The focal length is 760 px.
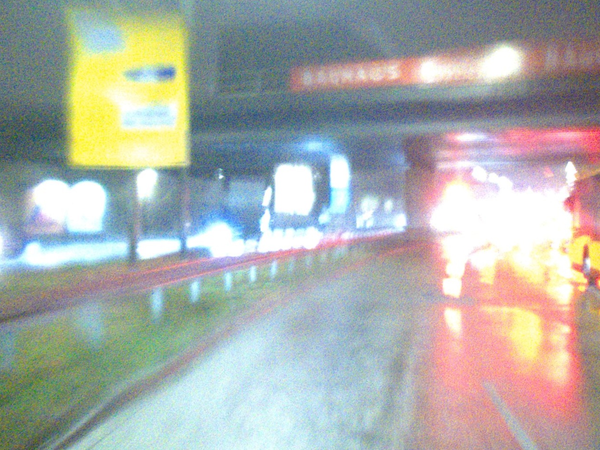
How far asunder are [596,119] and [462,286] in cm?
1542

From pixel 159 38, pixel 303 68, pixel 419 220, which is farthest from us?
pixel 419 220

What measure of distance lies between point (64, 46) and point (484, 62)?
1868 centimetres

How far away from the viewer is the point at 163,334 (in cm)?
955

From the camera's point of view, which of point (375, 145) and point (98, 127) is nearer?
point (98, 127)

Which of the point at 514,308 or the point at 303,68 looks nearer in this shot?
the point at 514,308

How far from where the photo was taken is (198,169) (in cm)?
1557

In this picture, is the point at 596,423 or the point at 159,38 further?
the point at 159,38

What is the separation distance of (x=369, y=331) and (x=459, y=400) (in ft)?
14.0

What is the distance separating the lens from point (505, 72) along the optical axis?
96.8ft

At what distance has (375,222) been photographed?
2934 centimetres

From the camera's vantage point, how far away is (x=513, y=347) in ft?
31.7

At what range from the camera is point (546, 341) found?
10.4 m

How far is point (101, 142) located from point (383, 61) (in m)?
18.4

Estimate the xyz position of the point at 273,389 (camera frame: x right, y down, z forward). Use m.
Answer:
(-0.25, 1.47, 7.19)

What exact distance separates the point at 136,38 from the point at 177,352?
8.91m

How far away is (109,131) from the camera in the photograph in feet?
51.9

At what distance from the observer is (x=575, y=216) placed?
21248mm

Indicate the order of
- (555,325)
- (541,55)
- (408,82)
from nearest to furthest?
(555,325)
(541,55)
(408,82)

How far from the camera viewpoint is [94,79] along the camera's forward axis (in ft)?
51.8

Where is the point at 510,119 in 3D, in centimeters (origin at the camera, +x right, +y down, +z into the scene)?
(885, -421, 3147)

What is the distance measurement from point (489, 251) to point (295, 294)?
992 inches

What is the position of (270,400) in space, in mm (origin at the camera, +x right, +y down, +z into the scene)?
(-256, 1466, 6746)
